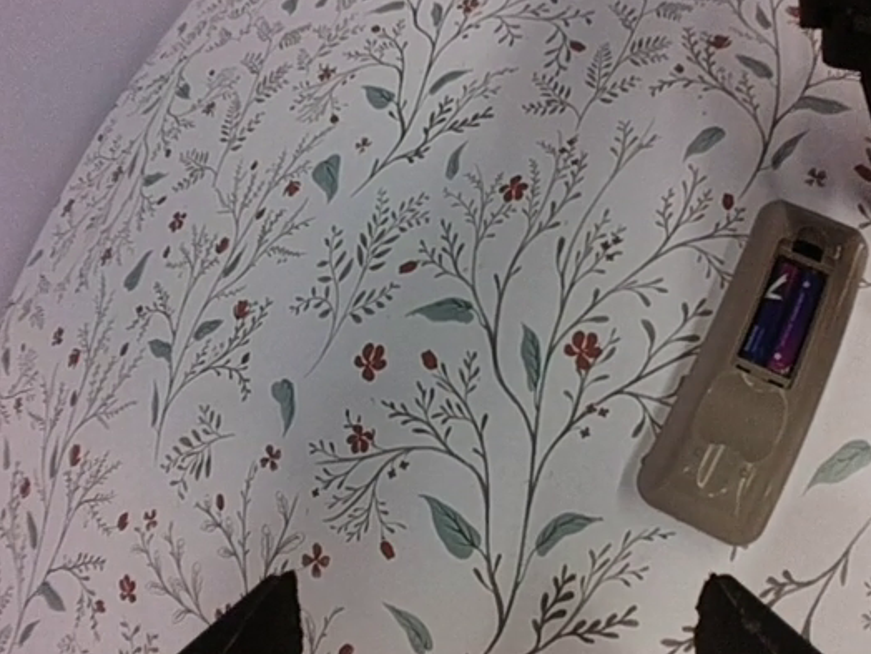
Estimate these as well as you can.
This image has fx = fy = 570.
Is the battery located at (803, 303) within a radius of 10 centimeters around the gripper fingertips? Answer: Nope.
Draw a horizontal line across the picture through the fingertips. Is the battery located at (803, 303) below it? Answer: Nope.
